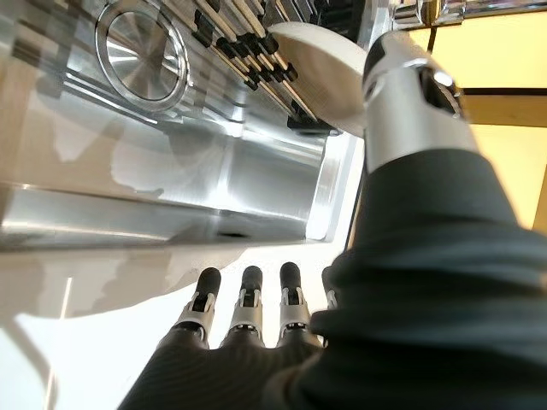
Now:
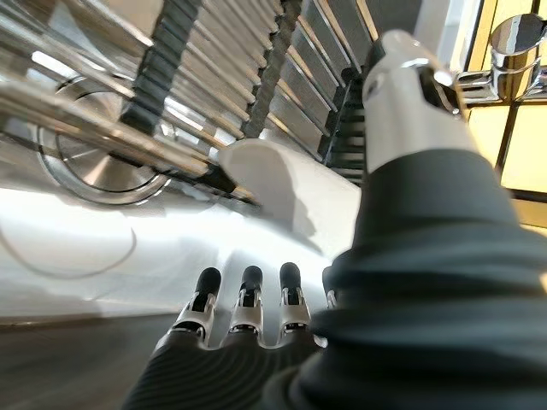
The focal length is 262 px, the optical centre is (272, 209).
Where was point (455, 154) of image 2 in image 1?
on the gripper
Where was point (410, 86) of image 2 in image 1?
on the gripper
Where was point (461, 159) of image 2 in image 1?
on the gripper
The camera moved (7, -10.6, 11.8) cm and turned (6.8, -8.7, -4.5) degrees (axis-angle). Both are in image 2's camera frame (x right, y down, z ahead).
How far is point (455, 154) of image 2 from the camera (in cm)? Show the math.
In image 1: it moves with the camera, so can't triangulate
Depth ≈ 6.0 cm
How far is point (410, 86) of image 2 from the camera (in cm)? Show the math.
In image 1: it moves with the camera, so can't triangulate
Depth ≈ 7.1 cm
